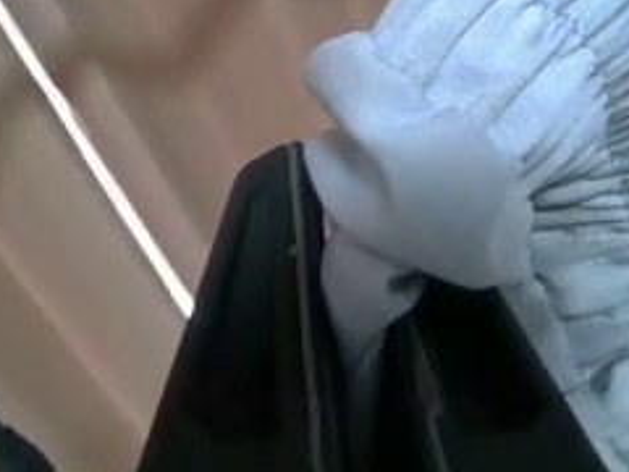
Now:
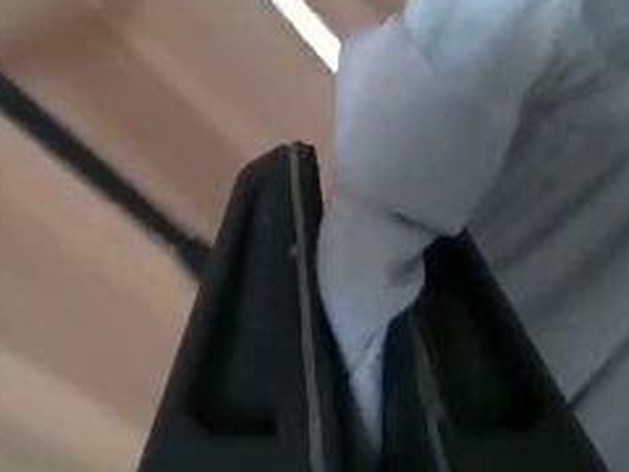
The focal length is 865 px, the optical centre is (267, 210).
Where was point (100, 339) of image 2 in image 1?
out of view
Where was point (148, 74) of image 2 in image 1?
out of view
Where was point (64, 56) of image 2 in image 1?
out of view
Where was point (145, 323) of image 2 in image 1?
out of view
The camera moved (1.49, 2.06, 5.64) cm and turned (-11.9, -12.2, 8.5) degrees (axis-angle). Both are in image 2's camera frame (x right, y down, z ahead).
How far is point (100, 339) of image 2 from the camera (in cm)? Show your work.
Same point in image 1: out of view, so can't triangulate
Depth by eye ≈ 84.0 cm
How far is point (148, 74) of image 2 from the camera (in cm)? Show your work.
Same point in image 1: out of view, so can't triangulate
Depth by eye ≈ 75.0 cm
